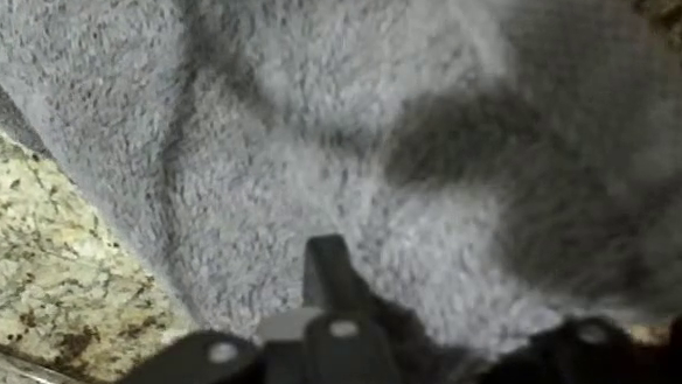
Looking at the point at (479,142) and the point at (33,162), what sits nearer the lens is the point at (479,142).
The estimated distance from the point at (479,142) to the point at (292,357) is 5 cm.
The point at (489,367) appears at a camera distance of 14 cm.
The camera is separated from the point at (311,315) by 13 cm.
